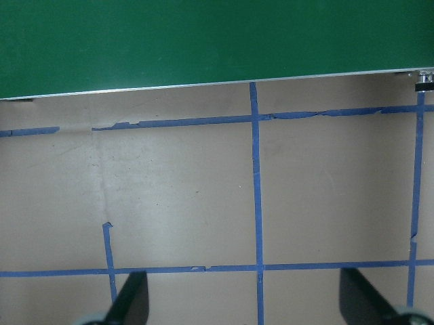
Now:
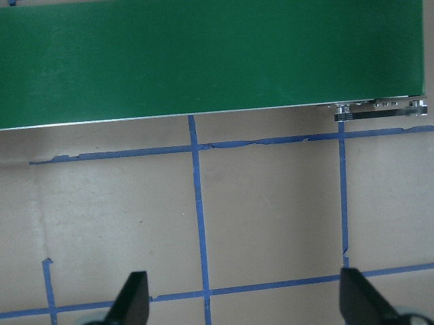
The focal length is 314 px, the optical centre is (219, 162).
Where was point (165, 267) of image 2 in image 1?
[219, 239]
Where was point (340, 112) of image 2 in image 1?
[422, 81]
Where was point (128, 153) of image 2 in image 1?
[187, 122]
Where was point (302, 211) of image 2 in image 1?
[368, 190]
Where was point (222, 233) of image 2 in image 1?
[280, 208]
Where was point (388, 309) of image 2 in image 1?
on the gripper
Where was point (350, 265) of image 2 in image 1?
[417, 251]
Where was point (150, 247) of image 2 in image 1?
[205, 218]
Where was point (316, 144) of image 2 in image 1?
[390, 118]
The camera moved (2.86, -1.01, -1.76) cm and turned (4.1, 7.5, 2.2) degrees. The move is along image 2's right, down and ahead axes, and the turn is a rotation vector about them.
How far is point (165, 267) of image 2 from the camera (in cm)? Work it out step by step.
In image 1: (219, 239)
Lens distortion: small
Corrected for the turn = (219, 239) rotated by (-4.1, -7.5, -2.2) degrees = (181, 265)
Shift in x = 181 - 165 = 16 px
Pixels from centre = 181 - 219 = -38 px
Depth = (focal length * move right - pixels from centre * move ahead) / shift = (314 * 2.86 - (-38) * (-1.76)) / 16 = (898.04 - 66.88) / 16 = 831.16 / 16 = 51.9 cm
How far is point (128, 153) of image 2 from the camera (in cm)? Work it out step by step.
In image 1: (187, 122)
Lens distortion: small
Corrected for the turn = (187, 122) rotated by (-4.1, -7.5, -2.2) degrees = (144, 146)
Shift in x = 144 - 128 = 16 px
Pixels from centre = 144 - 219 = -75 px
Depth = (focal length * move right - pixels from centre * move ahead) / shift = (314 * 2.86 - (-75) * (-1.76)) / 16 = (898.04 - 132) / 16 = 766.04 / 16 = 47.9 cm
